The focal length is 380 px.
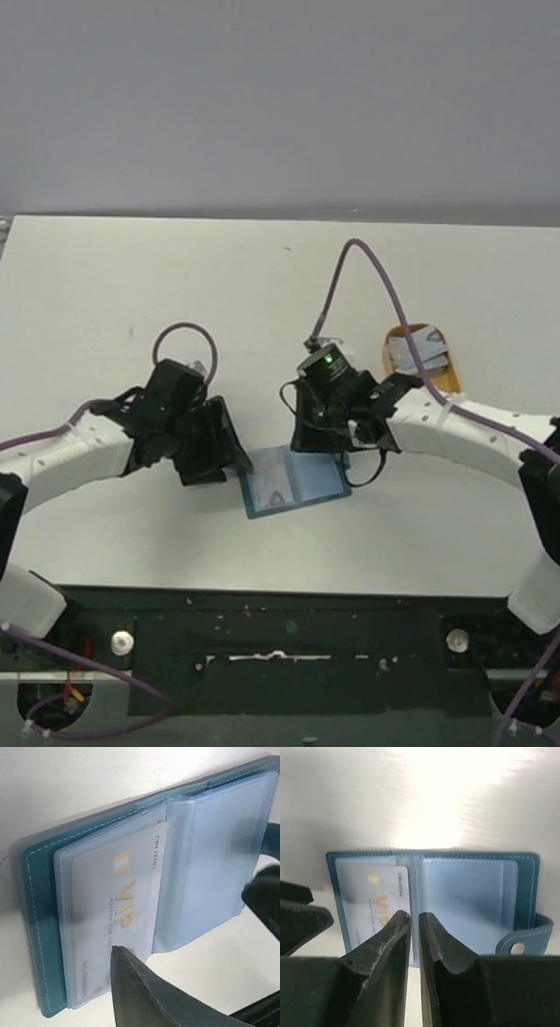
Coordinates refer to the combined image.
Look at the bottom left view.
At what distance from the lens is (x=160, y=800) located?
180 millimetres

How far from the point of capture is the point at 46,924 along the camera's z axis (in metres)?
0.161

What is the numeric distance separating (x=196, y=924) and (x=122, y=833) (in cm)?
9.8

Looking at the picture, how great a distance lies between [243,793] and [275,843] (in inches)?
1.83

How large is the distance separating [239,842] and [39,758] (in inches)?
5.17

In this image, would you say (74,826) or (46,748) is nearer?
(46,748)

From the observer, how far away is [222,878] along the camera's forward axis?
23.2 cm

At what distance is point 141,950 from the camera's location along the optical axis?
0.214m

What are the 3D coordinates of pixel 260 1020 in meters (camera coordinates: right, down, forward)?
(0.132, 0.151, 0.454)

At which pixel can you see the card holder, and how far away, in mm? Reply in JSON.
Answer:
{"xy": [37, 912], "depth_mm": 155}

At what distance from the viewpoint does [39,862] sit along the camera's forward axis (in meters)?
0.144

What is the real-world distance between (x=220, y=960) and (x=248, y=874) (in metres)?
0.092

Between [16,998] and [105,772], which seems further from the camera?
[16,998]

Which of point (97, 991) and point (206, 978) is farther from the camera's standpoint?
point (206, 978)

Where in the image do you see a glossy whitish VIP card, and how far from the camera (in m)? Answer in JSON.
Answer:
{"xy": [111, 890], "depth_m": 0.171}

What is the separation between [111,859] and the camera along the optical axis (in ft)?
0.534

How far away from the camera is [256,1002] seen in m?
0.439

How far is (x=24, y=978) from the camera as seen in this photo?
178mm

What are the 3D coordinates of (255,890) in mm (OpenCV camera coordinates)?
(45, 2, 166)

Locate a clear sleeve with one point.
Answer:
(209,860)
